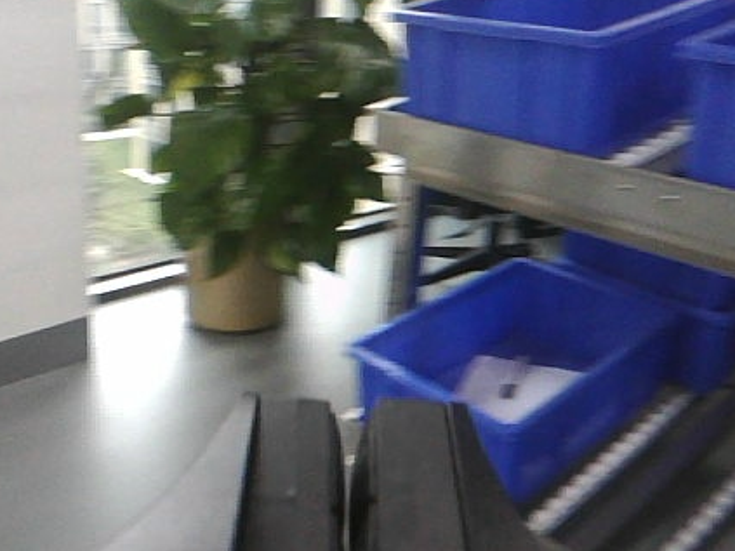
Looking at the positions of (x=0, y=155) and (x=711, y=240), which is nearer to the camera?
(x=711, y=240)

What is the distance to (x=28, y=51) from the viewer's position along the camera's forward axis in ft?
6.393

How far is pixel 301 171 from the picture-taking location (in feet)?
6.635

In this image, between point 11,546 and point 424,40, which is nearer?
point 424,40

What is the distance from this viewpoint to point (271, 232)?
2.099m

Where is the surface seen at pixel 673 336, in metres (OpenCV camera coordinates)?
(0.496, 0.099, 1.429)

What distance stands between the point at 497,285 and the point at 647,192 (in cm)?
59.3

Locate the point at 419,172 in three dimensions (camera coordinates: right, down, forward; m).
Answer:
(0.073, -0.144, 1.204)

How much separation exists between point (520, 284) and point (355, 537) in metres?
1.548

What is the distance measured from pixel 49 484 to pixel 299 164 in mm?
894

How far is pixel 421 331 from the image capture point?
1.428m

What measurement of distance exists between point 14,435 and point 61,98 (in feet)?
2.649

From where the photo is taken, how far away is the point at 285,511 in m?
0.092

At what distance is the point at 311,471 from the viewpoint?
0.099 m

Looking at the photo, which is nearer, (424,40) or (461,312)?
(424,40)

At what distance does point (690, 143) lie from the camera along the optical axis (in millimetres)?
977

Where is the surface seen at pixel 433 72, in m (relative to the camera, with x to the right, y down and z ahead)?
(0.087, -0.270, 1.143)

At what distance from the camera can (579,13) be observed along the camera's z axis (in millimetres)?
1401

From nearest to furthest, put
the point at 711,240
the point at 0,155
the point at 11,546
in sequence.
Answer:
the point at 711,240, the point at 11,546, the point at 0,155

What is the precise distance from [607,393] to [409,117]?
1.669 ft

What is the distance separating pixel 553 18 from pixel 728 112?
49.8 cm

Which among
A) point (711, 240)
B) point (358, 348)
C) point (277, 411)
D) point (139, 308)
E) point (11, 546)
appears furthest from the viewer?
point (139, 308)

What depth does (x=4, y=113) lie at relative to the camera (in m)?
1.954
